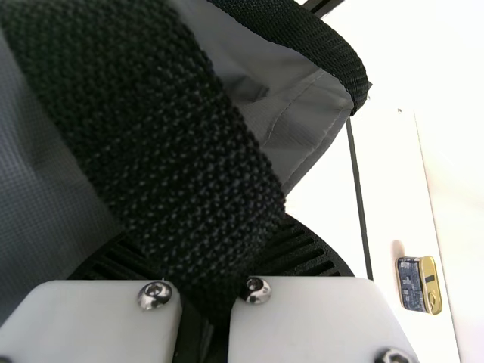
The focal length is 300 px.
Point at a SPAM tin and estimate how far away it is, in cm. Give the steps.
Position in the image: (421, 284)
Edges: (414, 257), (422, 312)
Size in pixels = √((422 - 414)² + (312 - 257)²) = 56 px
Actual size ≈ 9.2 cm
Distance from the camera = focal length · actual size / size in pixels = 300 · 9.2 / 56 = 49.3 cm
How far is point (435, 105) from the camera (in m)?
0.69
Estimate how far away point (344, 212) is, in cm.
48.2
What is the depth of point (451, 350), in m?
0.60
